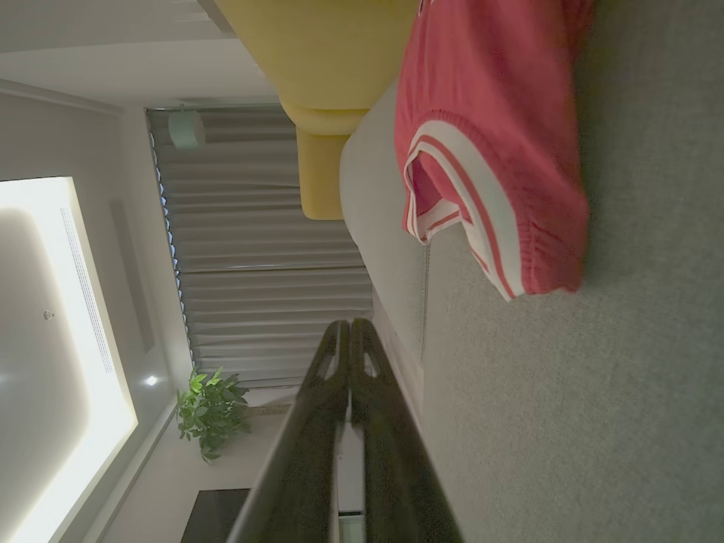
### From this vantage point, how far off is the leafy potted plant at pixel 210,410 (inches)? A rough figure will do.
Around 128 in.

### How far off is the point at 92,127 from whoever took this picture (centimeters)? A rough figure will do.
304 cm.

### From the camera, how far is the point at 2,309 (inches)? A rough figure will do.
About 85 in from the camera.

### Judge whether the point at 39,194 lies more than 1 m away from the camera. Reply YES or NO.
YES

